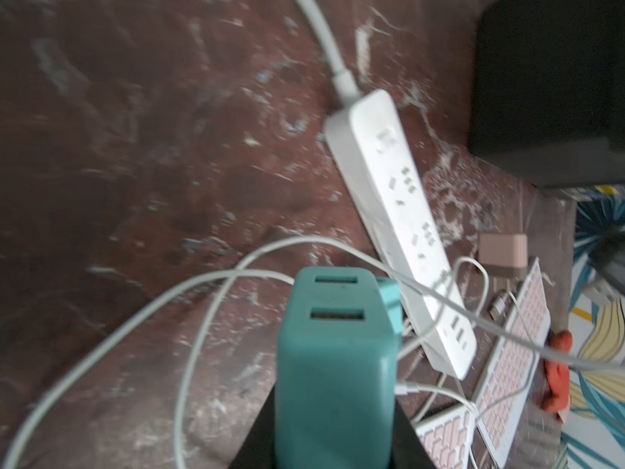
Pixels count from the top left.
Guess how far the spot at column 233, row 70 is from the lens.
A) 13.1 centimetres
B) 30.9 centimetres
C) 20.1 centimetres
A
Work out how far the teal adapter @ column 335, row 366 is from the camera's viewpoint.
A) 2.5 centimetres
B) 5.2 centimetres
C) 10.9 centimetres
B
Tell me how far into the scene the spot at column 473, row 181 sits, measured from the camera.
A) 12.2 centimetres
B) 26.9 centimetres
B
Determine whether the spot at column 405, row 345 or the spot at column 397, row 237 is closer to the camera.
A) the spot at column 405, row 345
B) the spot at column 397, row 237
B
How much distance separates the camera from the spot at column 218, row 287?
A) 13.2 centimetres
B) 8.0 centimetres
A
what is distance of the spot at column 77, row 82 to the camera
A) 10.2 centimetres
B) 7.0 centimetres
A
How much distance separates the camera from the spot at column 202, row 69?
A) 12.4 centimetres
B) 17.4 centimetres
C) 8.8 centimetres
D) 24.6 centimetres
A
